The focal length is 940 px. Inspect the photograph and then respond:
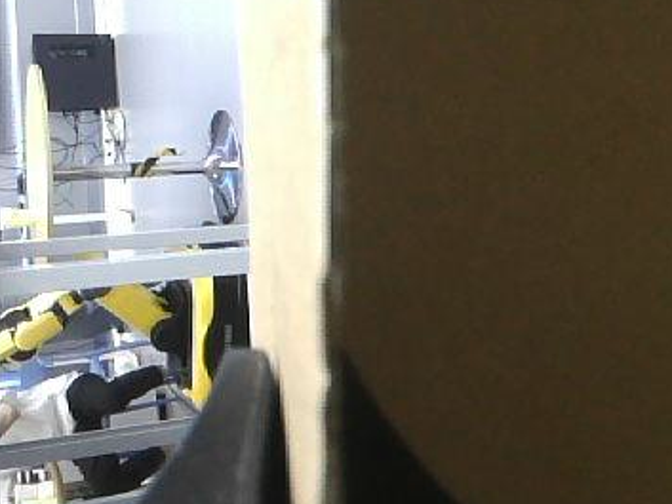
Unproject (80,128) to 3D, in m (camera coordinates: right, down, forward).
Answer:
(-1.461, -0.707, 5.281)

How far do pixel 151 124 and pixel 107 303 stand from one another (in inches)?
63.08

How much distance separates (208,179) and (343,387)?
3585 millimetres

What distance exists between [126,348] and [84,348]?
28.9cm

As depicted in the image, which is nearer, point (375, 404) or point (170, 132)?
point (375, 404)

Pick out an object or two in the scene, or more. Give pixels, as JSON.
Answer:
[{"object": "board", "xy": [591, 141]}]

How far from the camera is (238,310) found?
2.970 m

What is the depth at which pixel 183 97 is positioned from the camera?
4.100 meters

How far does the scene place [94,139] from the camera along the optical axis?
5.196 metres

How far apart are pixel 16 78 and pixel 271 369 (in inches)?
219.50

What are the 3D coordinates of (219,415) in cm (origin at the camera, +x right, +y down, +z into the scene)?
(-1.2, 1.7, 9.8)

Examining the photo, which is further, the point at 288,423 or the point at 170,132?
the point at 170,132

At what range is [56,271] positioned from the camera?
1561mm

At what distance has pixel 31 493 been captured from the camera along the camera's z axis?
3377 mm

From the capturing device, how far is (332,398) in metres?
0.093

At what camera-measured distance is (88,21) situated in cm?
543.1

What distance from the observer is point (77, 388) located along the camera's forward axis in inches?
137.92
